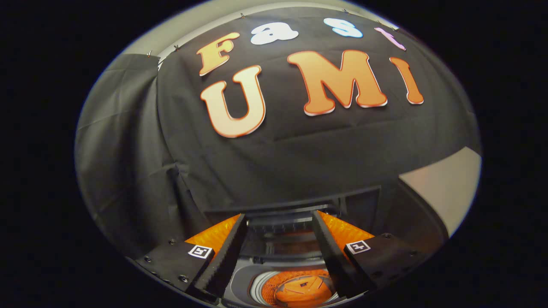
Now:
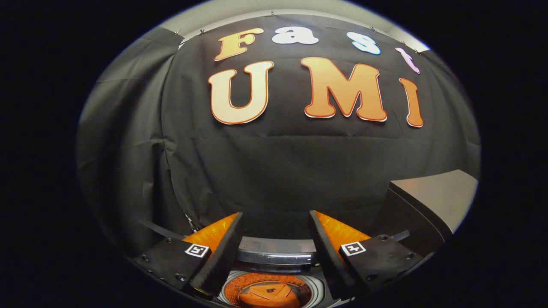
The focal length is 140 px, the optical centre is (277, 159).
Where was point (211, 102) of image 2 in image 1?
[210, 119]
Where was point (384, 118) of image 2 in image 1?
[385, 101]
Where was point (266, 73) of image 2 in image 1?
[256, 79]
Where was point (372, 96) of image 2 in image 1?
[368, 81]
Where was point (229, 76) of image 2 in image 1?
[220, 89]
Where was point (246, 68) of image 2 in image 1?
[235, 77]
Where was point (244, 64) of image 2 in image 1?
[231, 74]
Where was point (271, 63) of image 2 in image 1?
[258, 67]
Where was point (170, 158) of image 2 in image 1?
[186, 179]
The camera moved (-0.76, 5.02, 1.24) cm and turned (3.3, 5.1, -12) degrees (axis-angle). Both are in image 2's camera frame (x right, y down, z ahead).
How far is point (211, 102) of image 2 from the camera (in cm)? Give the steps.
Match in image 1: (210, 119)
Lens distortion: too large to triangulate
Estimated depth ≈ 56.3 cm
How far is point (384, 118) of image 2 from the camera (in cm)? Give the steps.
Match in image 1: (385, 101)
Lens distortion: too large to triangulate
Estimated depth ≈ 46.1 cm
